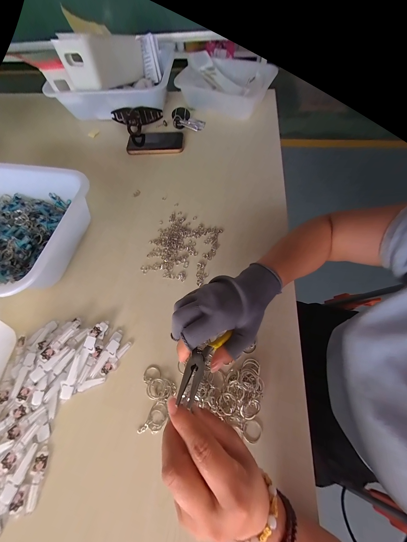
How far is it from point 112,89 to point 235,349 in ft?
2.305

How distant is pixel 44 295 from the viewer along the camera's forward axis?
338 millimetres

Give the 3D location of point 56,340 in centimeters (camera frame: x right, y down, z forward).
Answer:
(-22.5, 10.6, 29.1)

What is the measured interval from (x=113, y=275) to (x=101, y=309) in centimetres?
6.4

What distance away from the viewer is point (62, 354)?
28.8cm

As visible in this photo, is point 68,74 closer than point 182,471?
No

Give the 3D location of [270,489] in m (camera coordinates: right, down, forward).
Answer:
(0.062, 0.202, 0.175)

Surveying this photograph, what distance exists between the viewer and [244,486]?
131 millimetres

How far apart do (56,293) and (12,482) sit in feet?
0.815

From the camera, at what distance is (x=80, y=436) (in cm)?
25.9

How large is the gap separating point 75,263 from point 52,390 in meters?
0.212

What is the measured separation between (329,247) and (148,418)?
0.361 meters

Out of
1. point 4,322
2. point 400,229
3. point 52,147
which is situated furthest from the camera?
point 52,147

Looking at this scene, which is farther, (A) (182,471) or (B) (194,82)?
(B) (194,82)

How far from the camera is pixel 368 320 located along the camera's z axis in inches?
9.95

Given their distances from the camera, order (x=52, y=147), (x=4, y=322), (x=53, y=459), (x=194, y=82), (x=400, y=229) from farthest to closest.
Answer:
1. (x=52, y=147)
2. (x=194, y=82)
3. (x=4, y=322)
4. (x=53, y=459)
5. (x=400, y=229)

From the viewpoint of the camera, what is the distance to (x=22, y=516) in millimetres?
226

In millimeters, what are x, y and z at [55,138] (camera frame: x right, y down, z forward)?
(-519, -465, 667)

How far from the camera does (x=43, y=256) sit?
0.986 feet

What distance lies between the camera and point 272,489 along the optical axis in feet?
0.576

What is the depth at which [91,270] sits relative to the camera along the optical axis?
0.364 meters

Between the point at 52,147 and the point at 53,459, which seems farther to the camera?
the point at 52,147

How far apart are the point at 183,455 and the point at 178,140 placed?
2.268ft
